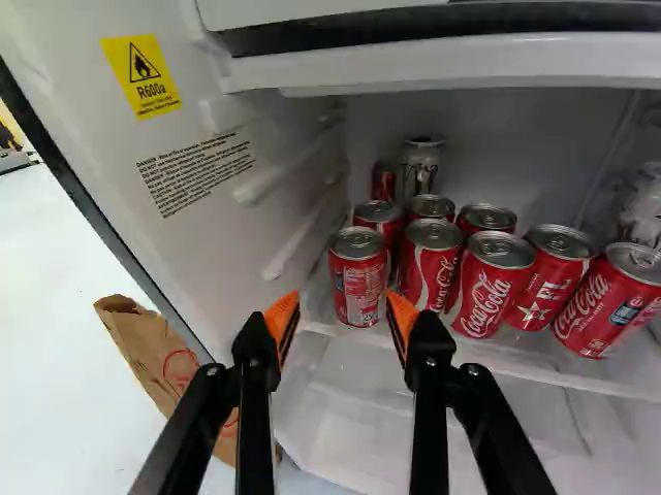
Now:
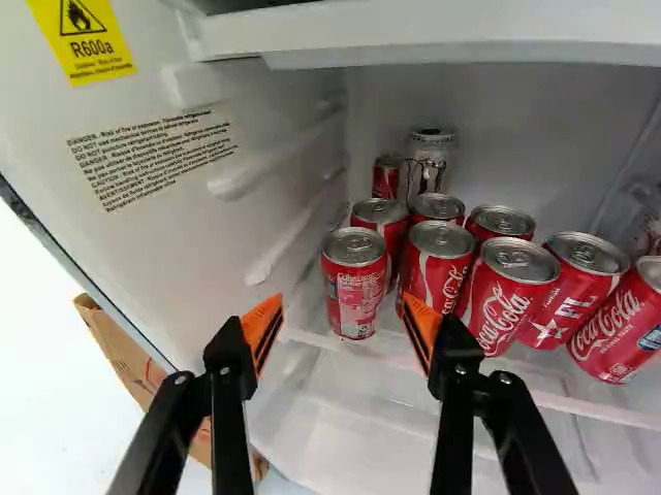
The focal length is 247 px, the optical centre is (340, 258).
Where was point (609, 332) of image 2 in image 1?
[585, 311]
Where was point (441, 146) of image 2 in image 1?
[432, 152]
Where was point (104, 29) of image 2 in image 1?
[159, 74]
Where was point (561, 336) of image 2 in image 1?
[544, 317]
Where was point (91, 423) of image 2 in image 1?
[108, 424]
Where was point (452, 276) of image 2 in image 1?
[444, 267]
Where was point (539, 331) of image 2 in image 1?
[524, 313]
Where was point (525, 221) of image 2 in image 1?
[508, 216]
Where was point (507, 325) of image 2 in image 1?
[494, 307]
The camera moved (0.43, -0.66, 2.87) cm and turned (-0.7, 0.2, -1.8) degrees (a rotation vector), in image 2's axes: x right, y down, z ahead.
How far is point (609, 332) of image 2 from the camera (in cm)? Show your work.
In image 1: (585, 311)
Lens distortion: too large to triangulate
Estimated depth ≈ 18.6 cm
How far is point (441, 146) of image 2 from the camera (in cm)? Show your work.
In image 1: (432, 152)
Lens distortion: small
With the camera's turn undone = (432, 152) rotated by (0.7, -0.2, 1.8) degrees = (435, 151)
Disparity in x = 435 - 441 = -6 px, too small to triangulate
Estimated depth ≈ 27.5 cm
